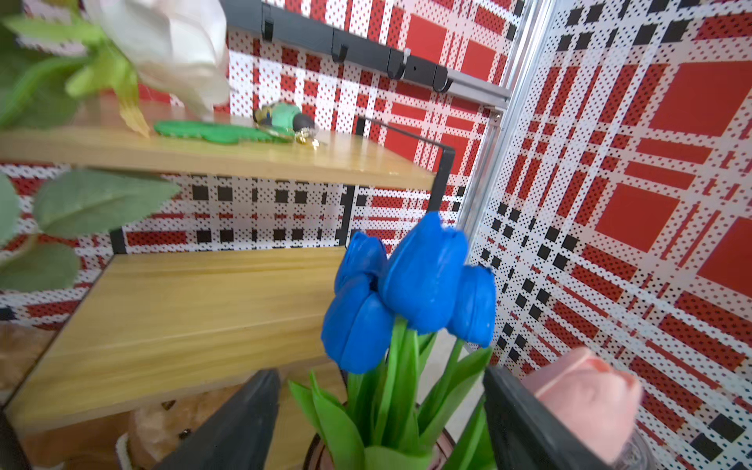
| move to the green stem located at 380,418 in tool frame | 0.0 centimetres left, 5.4 centimetres down, 1.9 centimetres forward |
| move to the pink tulip located at 591,395 in tool frame | 7.4 centimetres right, 0.1 centimetres down, 0.4 centimetres back |
